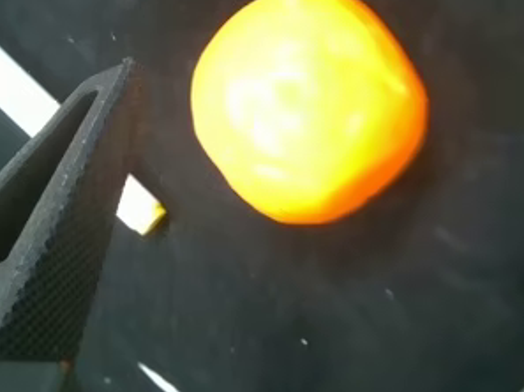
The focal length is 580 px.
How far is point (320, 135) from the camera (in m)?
0.16
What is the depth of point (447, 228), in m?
0.22
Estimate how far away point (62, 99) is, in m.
0.24
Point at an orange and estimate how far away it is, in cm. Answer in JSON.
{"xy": [307, 99], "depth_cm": 15.9}
